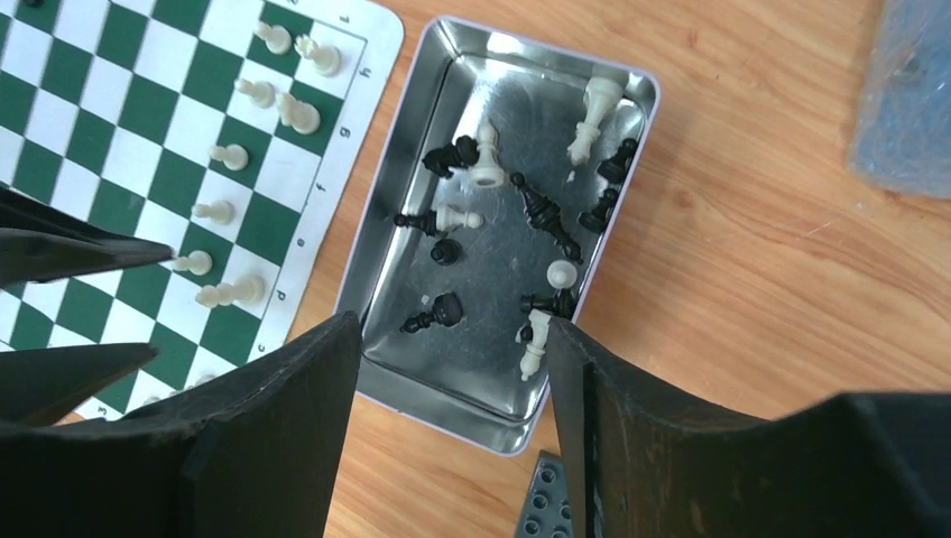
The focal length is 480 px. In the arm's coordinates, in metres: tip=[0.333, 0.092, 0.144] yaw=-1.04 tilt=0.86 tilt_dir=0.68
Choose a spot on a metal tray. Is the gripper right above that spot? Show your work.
Metal tray: at (441, 372)
Where the gripper would land: (501, 292)
Offset right in the image ≈ -0.036 m
Offset up in the image ≈ -0.048 m
Image right, in the arm's axes = (cos(yaw), sin(yaw)) = (cos(-1.04), sin(-1.04)) = (0.506, -0.862)
Image up, in the arm's axes = (-sin(yaw), cos(yaw)) = (0.862, 0.506)
Move = offset right × image right + offset up × image up = -0.036 × (0.506, -0.862) + (-0.048) × (0.862, 0.506) = (-0.060, 0.007) m
Goal = tip + move = (0.333, 0.092) + (-0.060, 0.007) = (0.273, 0.099) m
Distance to move = √((-0.060)² + 0.007²) = 0.060 m
Lined up (within 0.02 m)? 0.060 ≥ 0.02, so no
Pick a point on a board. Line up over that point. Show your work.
Board: at (120, 67)
Where the gripper would land: (501, 292)
Offset right in the image ≈ -0.257 m
Offset up in the image ≈ 0.149 m
Image right, in the arm's axes = (cos(yaw), sin(yaw)) = (cos(-1.04), sin(-1.04)) = (0.506, -0.862)
Image up, in the arm's axes = (-sin(yaw), cos(yaw)) = (0.862, 0.506)
Move = offset right × image right + offset up × image up = -0.257 × (0.506, -0.862) + 0.149 × (0.862, 0.506) = (-0.002, 0.297) m
Goal = tip + move = (0.333, 0.092) + (-0.002, 0.297) = (0.331, 0.389) m
Distance to move = √((-0.002)² + 0.297²) = 0.297 m
Already lined up (within 0.02 m)? 0.297 ≥ 0.02, so no
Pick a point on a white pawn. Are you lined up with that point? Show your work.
White pawn: at (275, 34)
Where the gripper would land: (501, 292)
Offset right in the image ≈ -0.133 m
Offset up in the image ≈ 0.155 m
Image right, in the arm's axes = (cos(yaw), sin(yaw)) = (cos(-1.04), sin(-1.04)) = (0.506, -0.862)
Image up, in the arm's axes = (-sin(yaw), cos(yaw)) = (0.862, 0.506)
Move = offset right × image right + offset up × image up = -0.133 × (0.506, -0.862) + 0.155 × (0.862, 0.506) = (0.066, 0.193) m
Goal = tip + move = (0.333, 0.092) + (0.066, 0.193) = (0.399, 0.285) m
Distance to move = √(0.066² + 0.193²) = 0.204 m
Lined up (within 0.02 m)? 0.204 ≥ 0.02, so no
